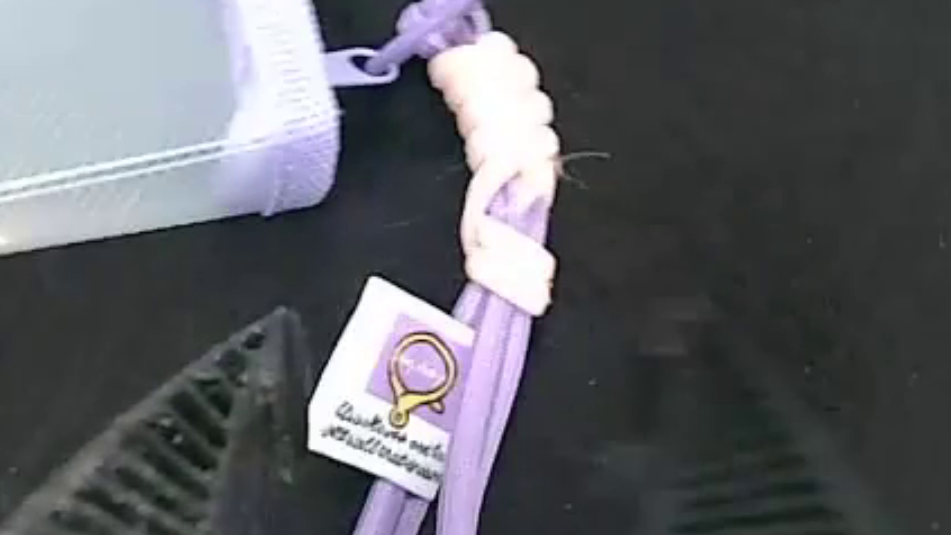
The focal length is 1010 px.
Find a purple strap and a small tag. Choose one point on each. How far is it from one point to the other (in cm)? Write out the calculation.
Purple strap: at (450, 16), depth: about 17.9 cm
Small tag: at (392, 383), depth: about 16.7 cm
Offset across the image: about 6.4 cm
Depth offset = 17.9 - 16.7 = 1.2 cm
Straight-line distance = sqrt(offset across the image^2 + depth offset^2) = sqrt(6.4^2 + 1.2^2) = 6.5 cm
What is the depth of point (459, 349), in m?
0.17
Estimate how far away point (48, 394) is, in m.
0.16
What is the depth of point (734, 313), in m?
0.20
